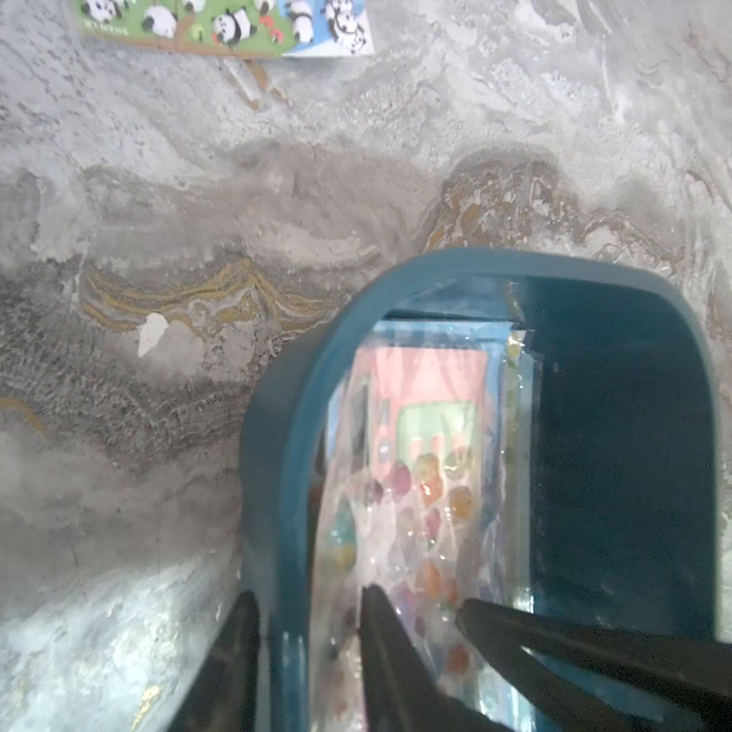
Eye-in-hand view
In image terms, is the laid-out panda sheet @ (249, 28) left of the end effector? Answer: yes
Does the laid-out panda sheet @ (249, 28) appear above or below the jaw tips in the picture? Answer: above
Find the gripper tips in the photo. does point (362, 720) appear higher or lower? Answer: lower
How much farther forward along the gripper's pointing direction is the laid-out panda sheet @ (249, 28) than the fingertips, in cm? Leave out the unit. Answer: 10.2
